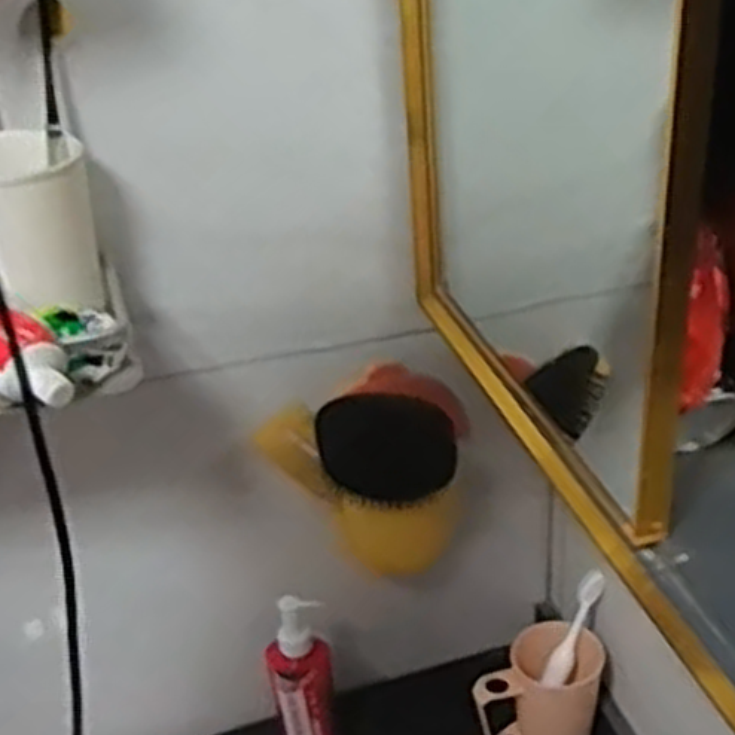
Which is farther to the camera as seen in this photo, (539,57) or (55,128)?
(539,57)

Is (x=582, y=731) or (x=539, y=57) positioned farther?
(x=582, y=731)

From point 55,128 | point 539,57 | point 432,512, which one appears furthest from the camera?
point 432,512

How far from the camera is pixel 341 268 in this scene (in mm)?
870

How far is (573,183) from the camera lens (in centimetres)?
88.3

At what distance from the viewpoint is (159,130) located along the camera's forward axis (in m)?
0.792

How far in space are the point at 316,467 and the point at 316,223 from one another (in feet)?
0.640

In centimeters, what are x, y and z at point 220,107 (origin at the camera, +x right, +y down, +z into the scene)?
(-9.4, -17.0, 79.6)

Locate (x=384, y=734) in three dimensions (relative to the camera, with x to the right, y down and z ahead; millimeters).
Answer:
(14, 338, 1025)

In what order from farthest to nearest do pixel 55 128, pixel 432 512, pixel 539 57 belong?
1. pixel 432 512
2. pixel 539 57
3. pixel 55 128

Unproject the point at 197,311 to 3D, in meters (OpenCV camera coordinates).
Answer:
(-0.121, -0.039, 0.859)

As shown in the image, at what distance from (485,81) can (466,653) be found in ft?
1.813

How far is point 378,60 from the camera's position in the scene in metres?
0.805

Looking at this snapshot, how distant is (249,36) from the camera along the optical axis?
77.4 centimetres

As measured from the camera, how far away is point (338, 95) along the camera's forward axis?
32.01 inches

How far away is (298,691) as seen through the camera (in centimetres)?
94.6

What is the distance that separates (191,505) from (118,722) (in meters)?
0.217

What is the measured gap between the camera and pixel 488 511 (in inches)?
41.67

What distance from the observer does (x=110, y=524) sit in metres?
0.891

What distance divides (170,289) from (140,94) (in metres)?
0.138

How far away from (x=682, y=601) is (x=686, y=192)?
210 millimetres

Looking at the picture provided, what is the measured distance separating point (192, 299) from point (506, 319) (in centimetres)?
24.4

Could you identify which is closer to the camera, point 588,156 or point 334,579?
point 588,156
